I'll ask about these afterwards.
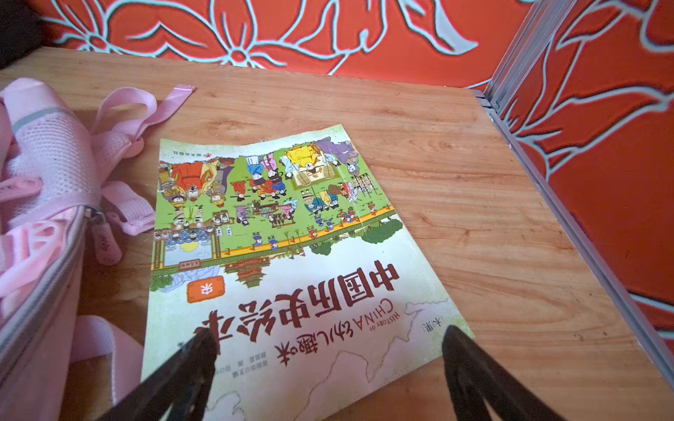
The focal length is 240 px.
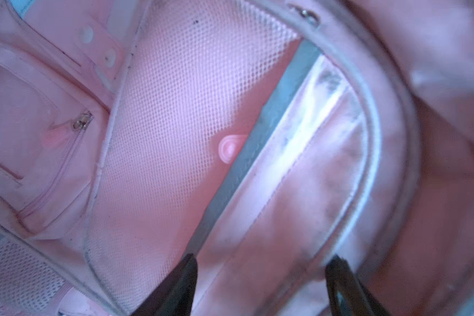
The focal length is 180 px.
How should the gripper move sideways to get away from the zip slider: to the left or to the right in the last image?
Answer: right
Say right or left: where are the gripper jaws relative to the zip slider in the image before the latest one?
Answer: right
